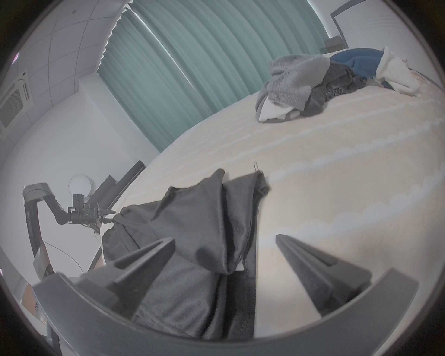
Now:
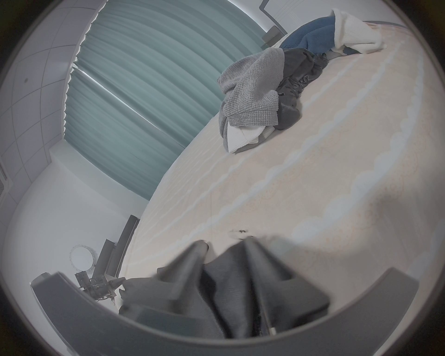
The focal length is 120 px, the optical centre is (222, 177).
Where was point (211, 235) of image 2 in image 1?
[227, 167]
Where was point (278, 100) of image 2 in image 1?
[310, 94]
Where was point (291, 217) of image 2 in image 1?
[290, 160]
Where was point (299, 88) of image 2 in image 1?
[332, 95]
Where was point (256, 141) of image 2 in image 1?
[283, 117]
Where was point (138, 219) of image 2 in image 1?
[144, 165]
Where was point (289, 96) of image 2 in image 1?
[319, 95]
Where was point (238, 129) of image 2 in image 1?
[273, 104]
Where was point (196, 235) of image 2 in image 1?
[212, 169]
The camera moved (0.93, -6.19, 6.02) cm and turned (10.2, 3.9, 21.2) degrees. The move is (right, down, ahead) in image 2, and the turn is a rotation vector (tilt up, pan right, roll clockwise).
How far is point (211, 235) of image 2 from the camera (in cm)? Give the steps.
Same point in image 1: (227, 167)
Lens distortion: small
With the camera's turn undone = (227, 167) rotated by (-10.2, -3.9, -21.2) degrees = (219, 188)
Disparity in y = 188 - 235 = -47 px
Pixels from centre = 188 - 177 = 11 px
Depth = (focal length * move down - pixels from centre * move ahead) / disparity = (120 * (-6.19) - 11 * 6.02) / (-47) = (-742.8 - 66.22) / (-47) = -809.02 / (-47) = 17.2 cm
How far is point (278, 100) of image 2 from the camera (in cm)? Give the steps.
Same point in image 1: (310, 94)
Lens distortion: too large to triangulate
Estimated depth: about 15.4 cm
